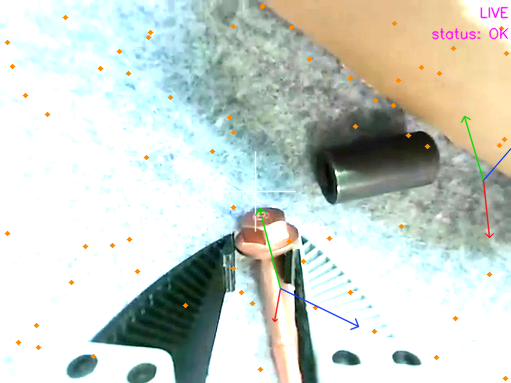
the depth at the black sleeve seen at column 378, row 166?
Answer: Depth: 10.7 cm.
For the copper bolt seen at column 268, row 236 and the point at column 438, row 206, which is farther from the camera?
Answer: I'd go with the point at column 438, row 206.
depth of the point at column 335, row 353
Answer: Maybe 7.6 cm.
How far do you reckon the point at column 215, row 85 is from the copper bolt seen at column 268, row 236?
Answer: Somewhere around 4.8 cm.
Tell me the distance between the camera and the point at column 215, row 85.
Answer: Approximately 10.7 cm.
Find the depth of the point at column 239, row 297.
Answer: 12.5 cm from the camera.
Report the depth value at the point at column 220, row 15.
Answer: It's 10.3 cm away.
